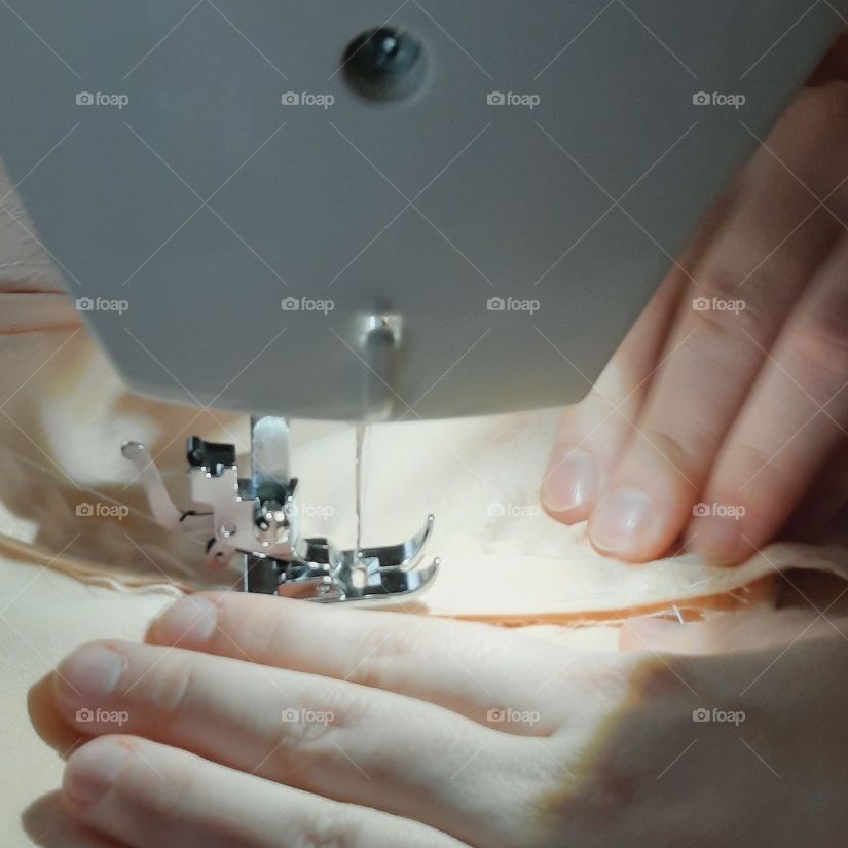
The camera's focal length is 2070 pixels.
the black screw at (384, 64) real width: 1.2cm
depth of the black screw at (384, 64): 31.0cm
